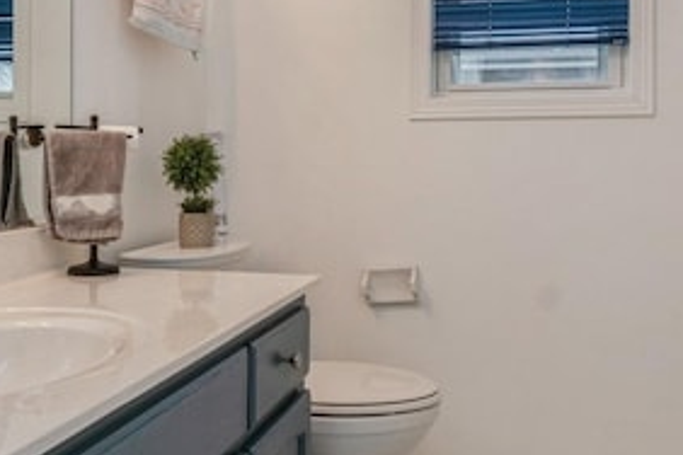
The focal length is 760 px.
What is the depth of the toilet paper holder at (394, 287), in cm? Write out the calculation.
Endpoints: (360, 287), (420, 287)
True size ≈ 18.4 cm
Size in pixels = 420 - 360 = 60 px
Depth = focal length × true size / size in pixels = 760 × 18.4 / 60 = 233.1 cm
